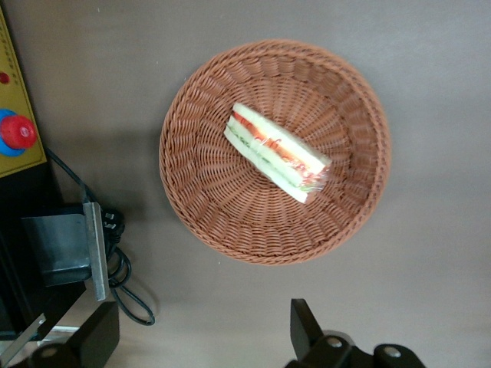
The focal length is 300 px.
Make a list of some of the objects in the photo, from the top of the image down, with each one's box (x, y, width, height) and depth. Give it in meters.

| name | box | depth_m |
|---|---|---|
| brown wicker basket | [160, 40, 230, 225] | 0.389 |
| wrapped sandwich | [224, 103, 107, 100] | 0.309 |

